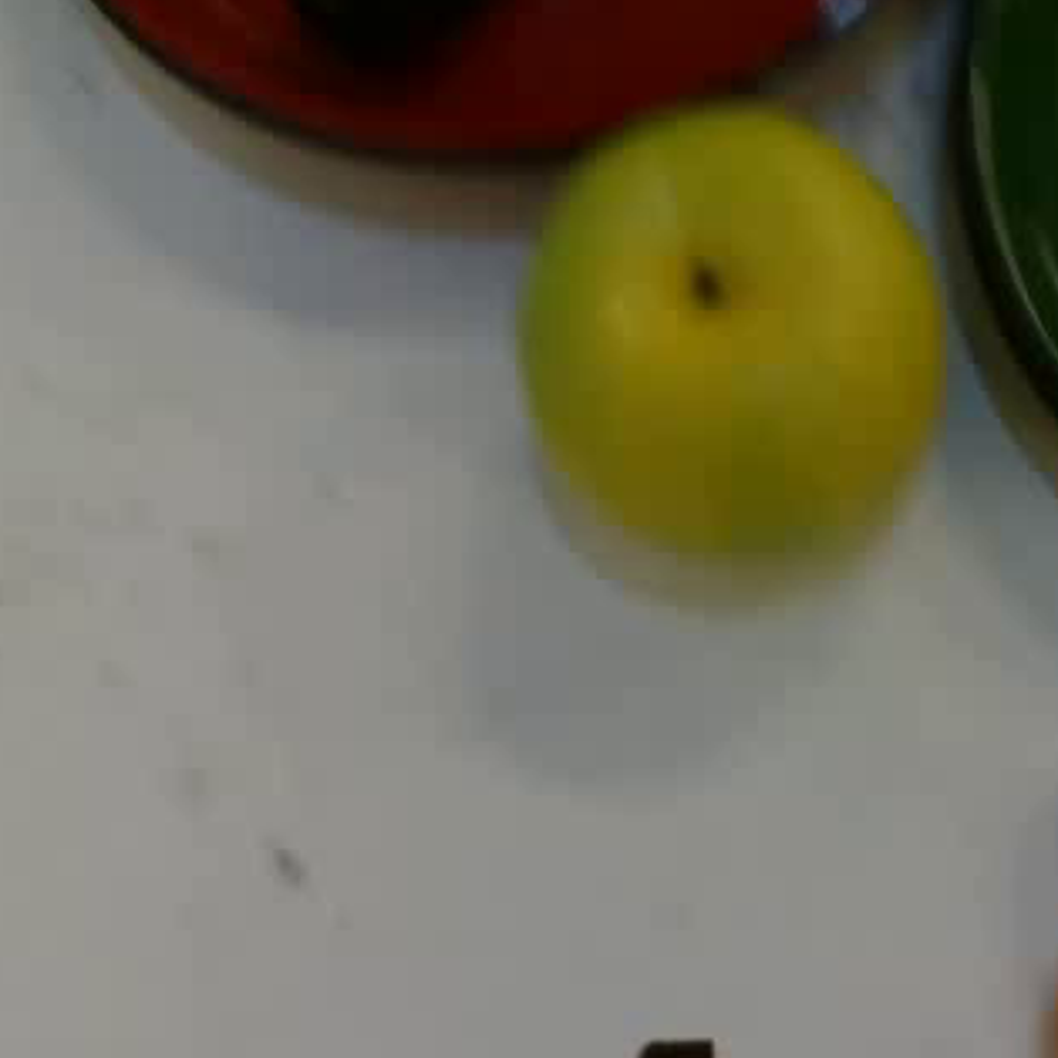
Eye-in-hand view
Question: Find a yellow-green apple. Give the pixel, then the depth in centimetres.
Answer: <732, 328>, 36.9 cm

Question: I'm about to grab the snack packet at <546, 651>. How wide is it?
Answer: No snack packet in this image.

